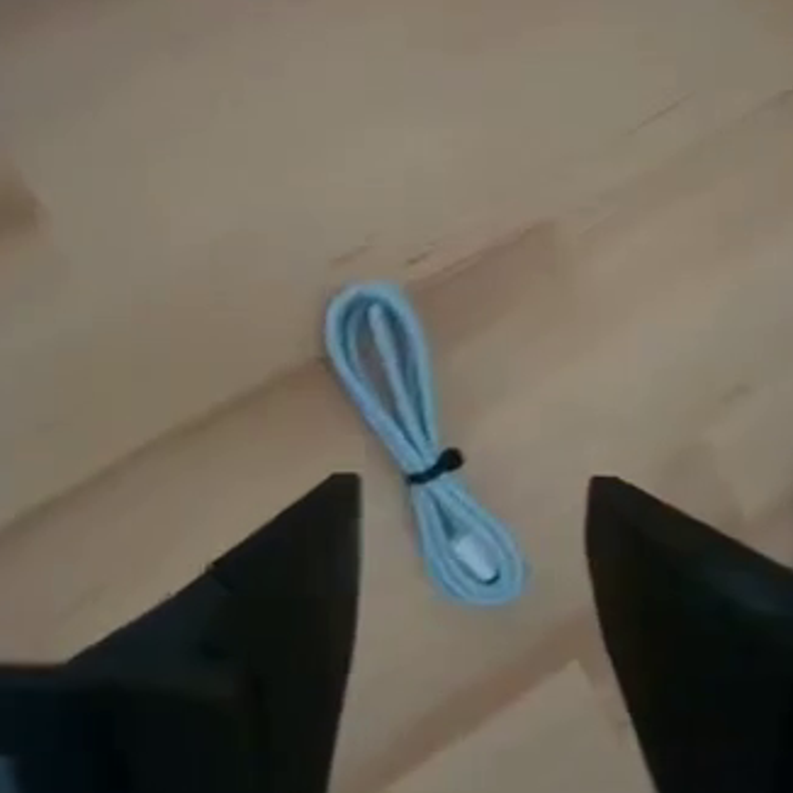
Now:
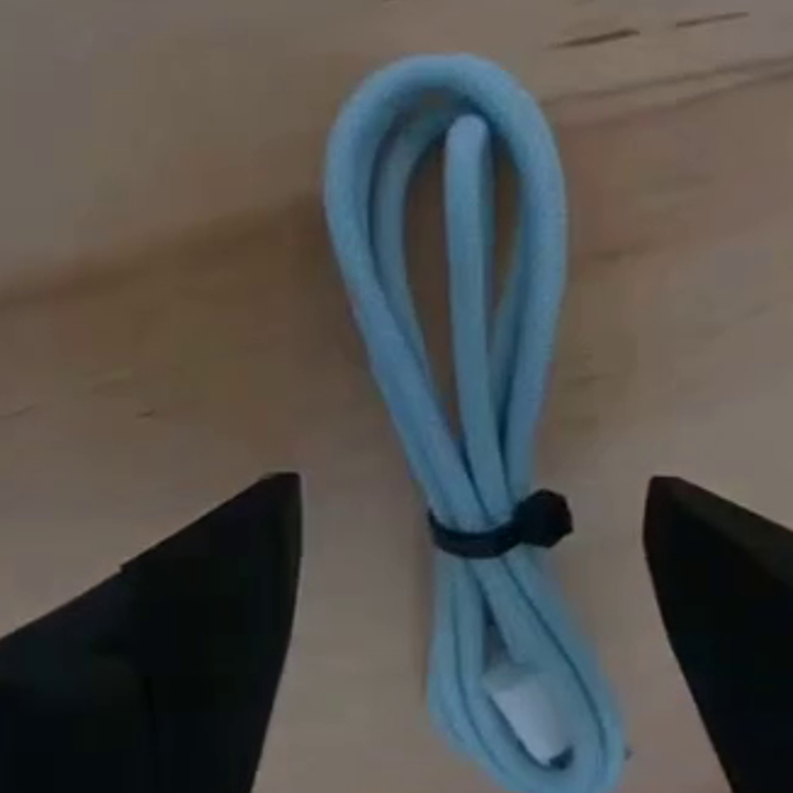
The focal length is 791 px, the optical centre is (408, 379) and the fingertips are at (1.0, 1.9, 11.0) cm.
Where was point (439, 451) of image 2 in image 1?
[400, 441]
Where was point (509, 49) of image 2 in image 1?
[386, 270]
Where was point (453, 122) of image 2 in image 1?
[370, 306]
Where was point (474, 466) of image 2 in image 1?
[416, 445]
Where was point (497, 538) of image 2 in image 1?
[433, 472]
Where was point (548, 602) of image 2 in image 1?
[468, 497]
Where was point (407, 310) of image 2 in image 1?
[371, 386]
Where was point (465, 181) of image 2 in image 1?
[380, 326]
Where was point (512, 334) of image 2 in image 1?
[416, 388]
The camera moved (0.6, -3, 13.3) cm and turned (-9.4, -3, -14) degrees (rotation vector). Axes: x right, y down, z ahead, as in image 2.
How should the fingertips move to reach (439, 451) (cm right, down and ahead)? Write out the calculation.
Same point in image 1: (400, 441)
Lens distortion: small
Corrected for the turn = (400, 441) rotated by (9.4, 3, 14) degrees = (442, 313)
Shift in y = 313 - 451 = -138 px
Pixels from centre = 313 - 379 = -66 px
Depth = (focal length * move down - pixels from centre * move ahead) / shift = (791 * (-3) - (-66) * 13.3) / (-138) = (-2373 - (-877.8)) / (-138) = -1495.2 / (-138) = 10.8 cm
Right of the camera = (x - centre x) * depth / focal length = (439 - 408) * 10.8 / 791 = 0.4 cm
Down from the camera = (y - centre y) * depth / focal length = (451 - 379) * 10.8 / 791 = 1.0 cm
Offset = (right, down, depth) - fingertips = (0.4, 1.0, 10.8) - (1.0, 1.9, 11.0) = (-0.6, -0.9, -0.2) cm
Between the fingers? yes
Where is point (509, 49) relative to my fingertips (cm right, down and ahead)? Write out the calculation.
Same point in image 1: (386, 270)
Lens distortion: small
Corrected for the turn = (386, 270) rotated by (9.4, 3, 14) degrees = (471, 138)
Shift in y = 138 - 49 = 89 px
Pixels from centre = 138 - 379 = -241 px
Depth = (focal length * move down - pixels from centre * move ahead) / shift = (791 * (-3) - (-241) * 13.3) / 89 = (-2373 - (-3205.3)) / 89 = 832.3 / 89 = 9.4 cm
Right of the camera = (x - centre x) * depth / focal length = (509 - 408) * 9.4 / 791 = 1.2 cm
Down from the camera = (y - centre y) * depth / focal length = (49 - 379) * 9.4 / 791 = -3.9 cm
Offset = (right, down, depth) - fingertips = (1.2, -3.9, 9.4) - (1.0, 1.9, 11.0) = (0.2, -5.8, -1.6) cm
Between the fingers? no
